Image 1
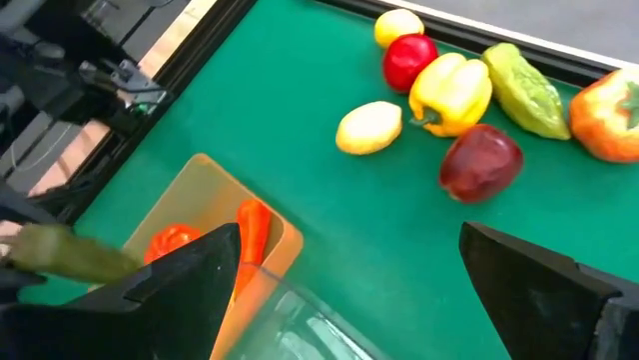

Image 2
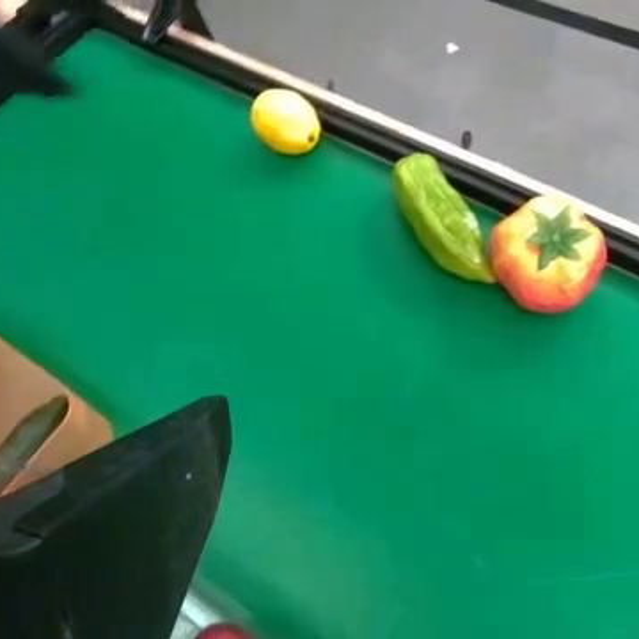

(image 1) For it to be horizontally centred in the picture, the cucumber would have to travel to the right.
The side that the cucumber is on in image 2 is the right.
